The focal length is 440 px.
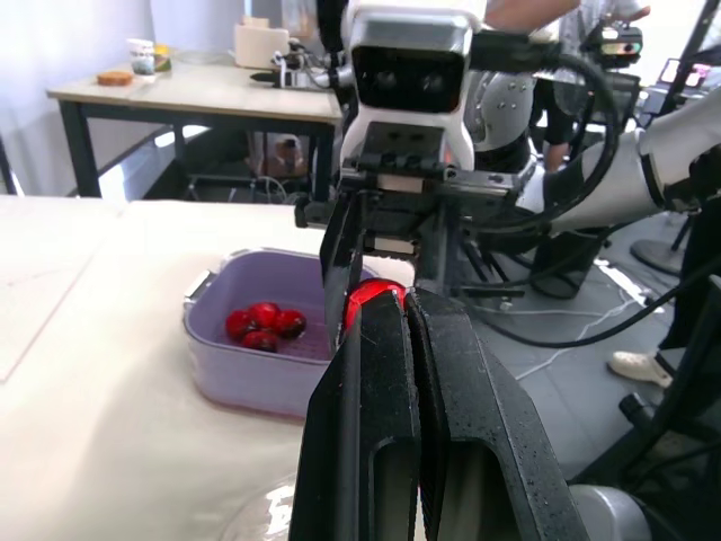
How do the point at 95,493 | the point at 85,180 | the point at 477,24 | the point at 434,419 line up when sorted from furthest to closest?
1. the point at 85,180
2. the point at 95,493
3. the point at 477,24
4. the point at 434,419

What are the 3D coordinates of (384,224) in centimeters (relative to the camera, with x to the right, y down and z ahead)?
(1.0, -2.0, 19.9)

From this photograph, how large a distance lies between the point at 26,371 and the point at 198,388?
0.468 ft

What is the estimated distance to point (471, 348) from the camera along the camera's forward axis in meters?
0.07

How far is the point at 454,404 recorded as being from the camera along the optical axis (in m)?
0.06

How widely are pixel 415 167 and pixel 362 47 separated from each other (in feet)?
0.16

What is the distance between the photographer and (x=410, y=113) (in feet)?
0.59

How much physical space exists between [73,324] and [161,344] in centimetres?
9.3

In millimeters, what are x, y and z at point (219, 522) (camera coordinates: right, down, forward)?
(-88, 156, 270)

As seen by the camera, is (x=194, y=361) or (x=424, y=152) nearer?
(x=424, y=152)

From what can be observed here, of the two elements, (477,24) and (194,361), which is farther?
(194,361)

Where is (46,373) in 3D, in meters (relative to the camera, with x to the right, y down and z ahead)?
(-0.259, 0.086, 0.360)

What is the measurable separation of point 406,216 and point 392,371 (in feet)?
0.45

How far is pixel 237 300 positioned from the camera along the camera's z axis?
419mm

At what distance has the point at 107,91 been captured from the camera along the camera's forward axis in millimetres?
1113

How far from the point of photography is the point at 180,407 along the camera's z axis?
343 mm

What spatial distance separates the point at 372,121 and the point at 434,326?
135 millimetres

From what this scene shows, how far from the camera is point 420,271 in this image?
0.17m

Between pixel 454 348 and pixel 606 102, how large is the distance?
0.467ft

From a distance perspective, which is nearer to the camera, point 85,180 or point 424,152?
point 424,152

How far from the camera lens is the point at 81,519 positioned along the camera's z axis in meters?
0.27

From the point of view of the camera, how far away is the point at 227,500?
0.28 meters

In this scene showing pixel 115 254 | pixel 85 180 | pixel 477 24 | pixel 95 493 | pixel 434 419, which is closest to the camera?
pixel 434 419
